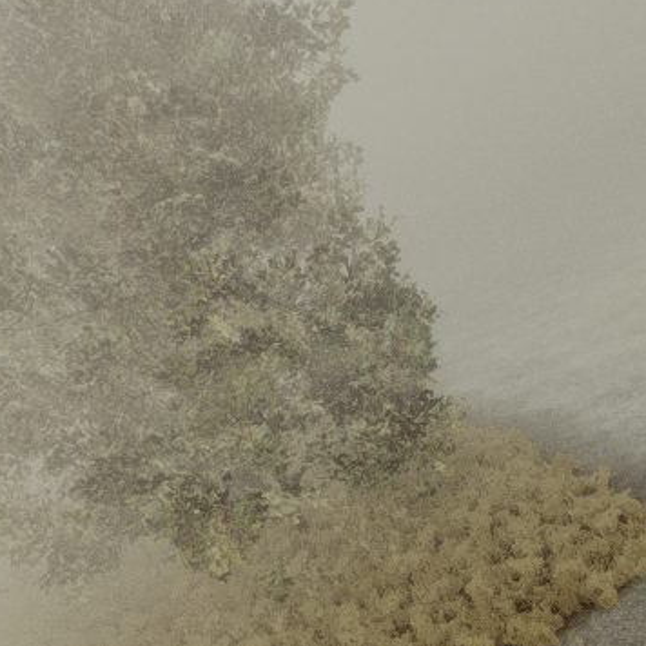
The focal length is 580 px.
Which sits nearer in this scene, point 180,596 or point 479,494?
point 479,494

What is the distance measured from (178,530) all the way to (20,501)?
541 cm

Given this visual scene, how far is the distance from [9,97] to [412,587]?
12011 mm

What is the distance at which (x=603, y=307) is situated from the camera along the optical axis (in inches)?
941

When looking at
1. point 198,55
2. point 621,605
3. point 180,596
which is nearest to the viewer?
point 621,605

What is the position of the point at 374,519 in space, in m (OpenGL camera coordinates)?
(1.39, -5.28, -14.67)

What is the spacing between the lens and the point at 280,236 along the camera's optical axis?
1410cm

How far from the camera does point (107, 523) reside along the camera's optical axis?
1586 cm

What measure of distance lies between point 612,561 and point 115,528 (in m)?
12.7

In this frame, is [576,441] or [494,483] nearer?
[494,483]

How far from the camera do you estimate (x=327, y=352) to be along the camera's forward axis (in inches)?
519

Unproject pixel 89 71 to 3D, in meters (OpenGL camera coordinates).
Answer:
(-3.61, 3.80, -10.10)

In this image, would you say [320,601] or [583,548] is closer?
[583,548]

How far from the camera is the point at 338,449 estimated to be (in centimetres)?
1350

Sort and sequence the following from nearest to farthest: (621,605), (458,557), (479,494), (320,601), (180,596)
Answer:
(621,605), (458,557), (320,601), (479,494), (180,596)

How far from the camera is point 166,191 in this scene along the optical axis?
9.54 metres

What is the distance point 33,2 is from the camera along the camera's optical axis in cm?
1145

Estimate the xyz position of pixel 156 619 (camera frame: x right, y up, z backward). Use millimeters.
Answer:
(-4366, -7883, -14544)

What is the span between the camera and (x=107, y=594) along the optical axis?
16947 millimetres

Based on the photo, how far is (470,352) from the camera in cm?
2557

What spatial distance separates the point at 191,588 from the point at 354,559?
5.37m

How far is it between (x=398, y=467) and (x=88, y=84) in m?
9.47
